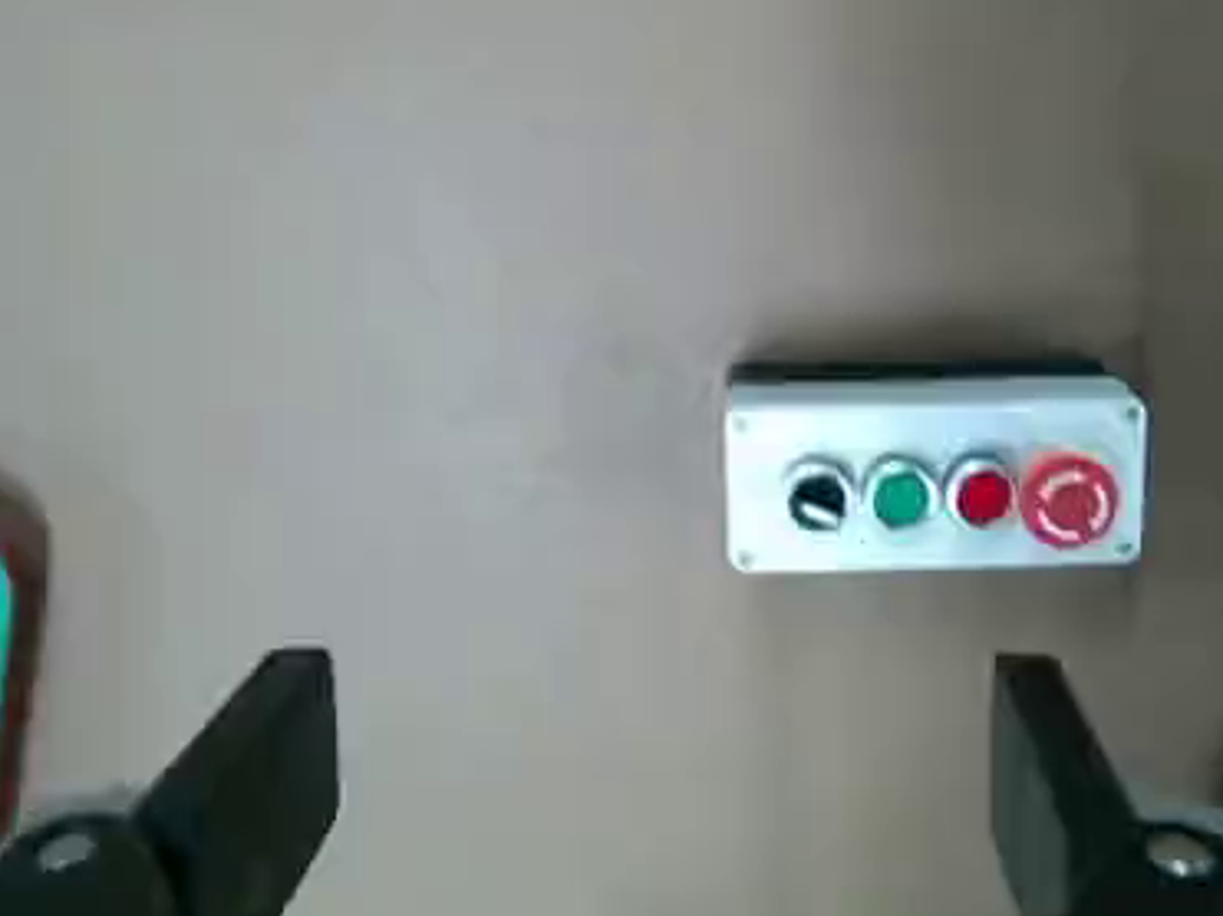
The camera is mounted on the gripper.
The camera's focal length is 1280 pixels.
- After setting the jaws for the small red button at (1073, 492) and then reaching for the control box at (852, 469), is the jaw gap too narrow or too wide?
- too narrow
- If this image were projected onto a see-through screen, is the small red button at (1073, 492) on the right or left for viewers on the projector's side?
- right
